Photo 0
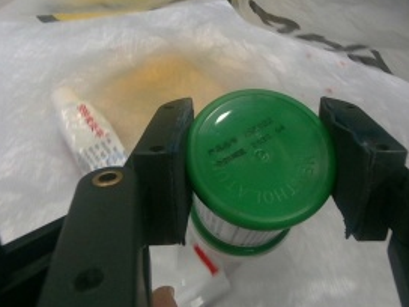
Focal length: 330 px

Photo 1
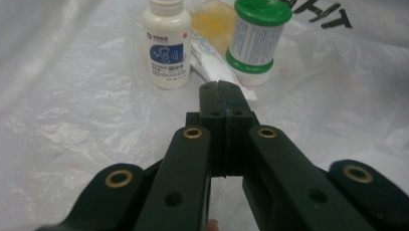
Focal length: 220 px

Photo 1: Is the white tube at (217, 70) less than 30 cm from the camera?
yes

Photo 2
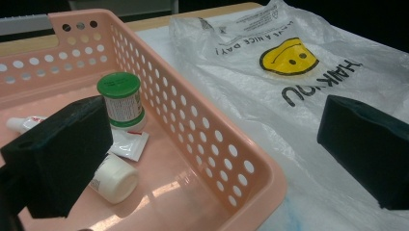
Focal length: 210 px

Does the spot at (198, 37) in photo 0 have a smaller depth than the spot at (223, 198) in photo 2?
no

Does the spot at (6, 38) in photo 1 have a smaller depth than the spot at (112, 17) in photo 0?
yes

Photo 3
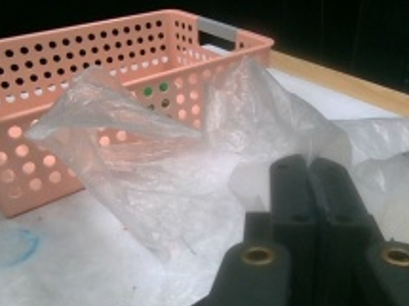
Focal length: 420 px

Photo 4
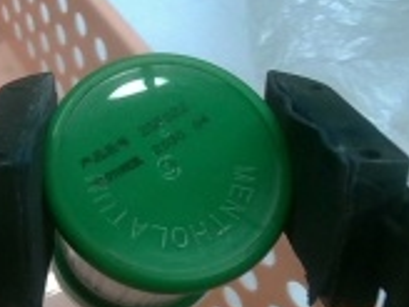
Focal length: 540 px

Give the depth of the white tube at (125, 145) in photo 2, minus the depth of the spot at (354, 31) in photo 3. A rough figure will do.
-125 cm

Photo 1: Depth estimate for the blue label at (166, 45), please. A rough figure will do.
15 cm

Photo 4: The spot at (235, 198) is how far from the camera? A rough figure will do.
9 cm

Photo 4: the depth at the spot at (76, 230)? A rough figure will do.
9 cm

